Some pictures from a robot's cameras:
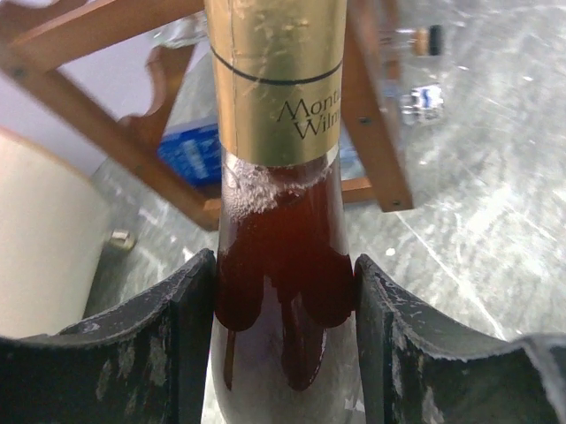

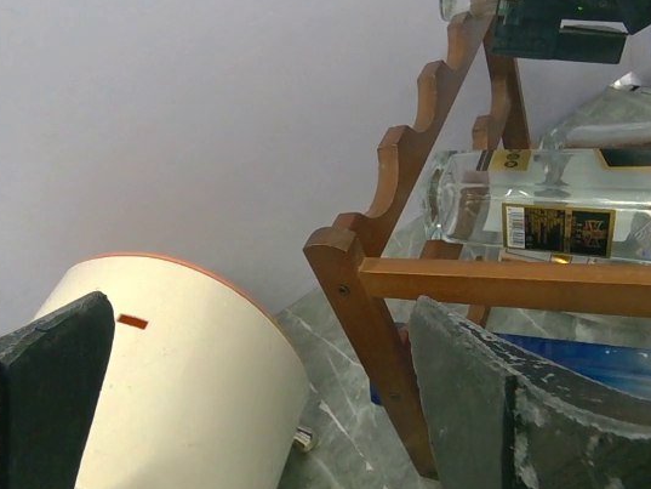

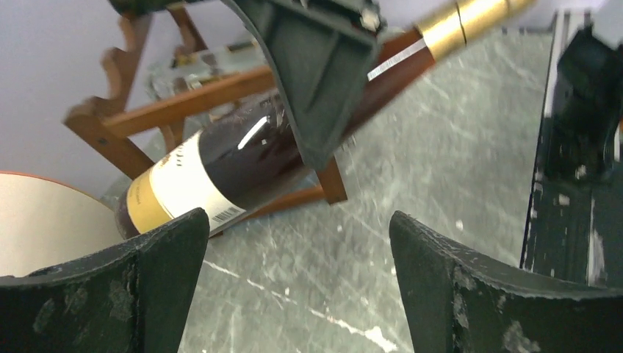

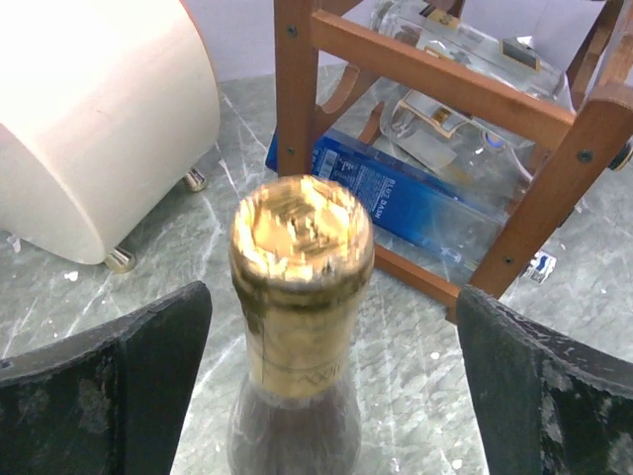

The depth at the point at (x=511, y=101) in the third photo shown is 0.505 meters.
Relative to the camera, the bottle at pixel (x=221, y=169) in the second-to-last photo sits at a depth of 0.221 meters.
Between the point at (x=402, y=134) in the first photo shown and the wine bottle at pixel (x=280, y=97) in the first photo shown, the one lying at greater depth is the point at (x=402, y=134) in the first photo shown.
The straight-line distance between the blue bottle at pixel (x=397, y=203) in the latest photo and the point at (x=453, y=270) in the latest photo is 0.106 meters.
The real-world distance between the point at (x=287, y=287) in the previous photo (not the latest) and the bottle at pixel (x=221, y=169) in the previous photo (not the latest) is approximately 0.257 meters.
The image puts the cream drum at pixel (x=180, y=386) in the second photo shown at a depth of 0.335 meters.
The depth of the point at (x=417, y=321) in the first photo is 0.079 meters.
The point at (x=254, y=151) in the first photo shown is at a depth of 0.098 meters.
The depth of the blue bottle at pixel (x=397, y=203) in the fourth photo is 0.416 meters.
